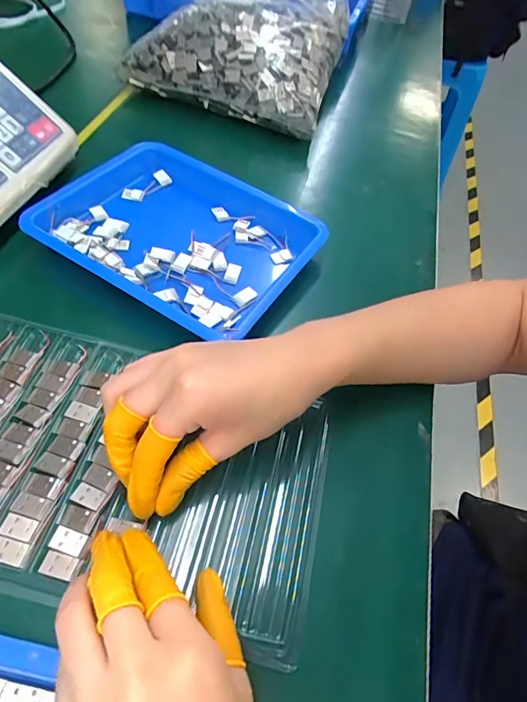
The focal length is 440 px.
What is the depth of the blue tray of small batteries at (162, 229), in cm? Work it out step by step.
Endpoints: (57, 189), (265, 313)
Actual span ≈ 20.6 cm
Span in pixels = sqrt((265 - 57)^2 + (313 - 189)^2) = 242 px
Distance = focal length * actual span / span in pixels = 440 * 20.6 / 242 = 37.5 cm
